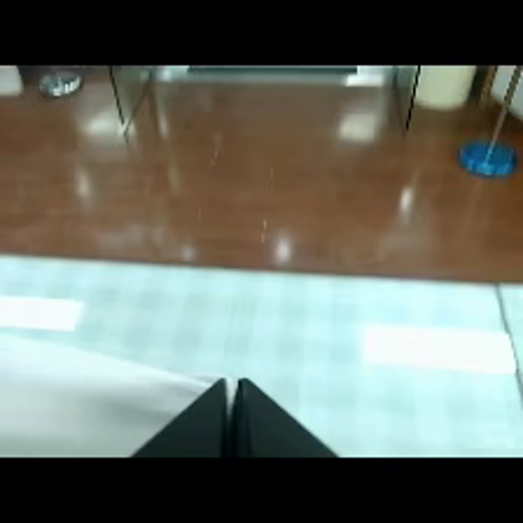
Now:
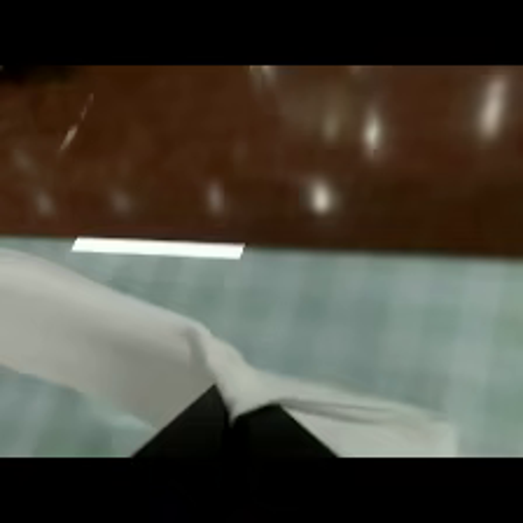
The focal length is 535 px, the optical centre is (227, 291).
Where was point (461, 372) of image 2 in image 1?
[303, 347]
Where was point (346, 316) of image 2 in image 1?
[221, 314]
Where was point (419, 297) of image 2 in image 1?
[272, 300]
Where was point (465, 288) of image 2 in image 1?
[302, 295]
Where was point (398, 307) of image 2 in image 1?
[258, 307]
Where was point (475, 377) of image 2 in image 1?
[312, 349]
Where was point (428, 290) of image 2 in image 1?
[278, 296]
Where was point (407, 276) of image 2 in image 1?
[263, 287]
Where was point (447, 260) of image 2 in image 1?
[289, 277]
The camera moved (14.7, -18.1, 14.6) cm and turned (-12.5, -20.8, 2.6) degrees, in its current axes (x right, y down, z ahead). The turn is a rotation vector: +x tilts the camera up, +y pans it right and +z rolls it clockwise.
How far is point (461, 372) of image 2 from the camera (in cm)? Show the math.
In image 1: (303, 347)
Lens distortion: small
Corrected for the turn = (303, 347) rotated by (12.5, 20.8, -2.6) degrees = (523, 219)
Disparity in y = 219 - 372 = -153 px
Pixels from centre = 219 - 291 = -72 px
Depth = (focal length * move down - pixels from centre * move ahead) / disparity = (535 * (-18.1) - (-72) * 14.6) / (-153) = (-9683.5 - (-1051.2)) / (-153) = -8632.3 / (-153) = 56.4 cm
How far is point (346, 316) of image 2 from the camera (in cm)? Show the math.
In image 1: (221, 314)
Lens distortion: small
Corrected for the turn = (221, 314) rotated by (12.5, 20.8, -2.6) degrees = (424, 188)
Disparity in y = 188 - 316 = -128 px
Pixels from centre = 188 - 291 = -103 px
Depth = (focal length * move down - pixels from centre * move ahead) / disparity = (535 * (-18.1) - (-103) * 14.6) / (-128) = (-9683.5 - (-1503.8)) / (-128) = -8179.7 / (-128) = 63.9 cm
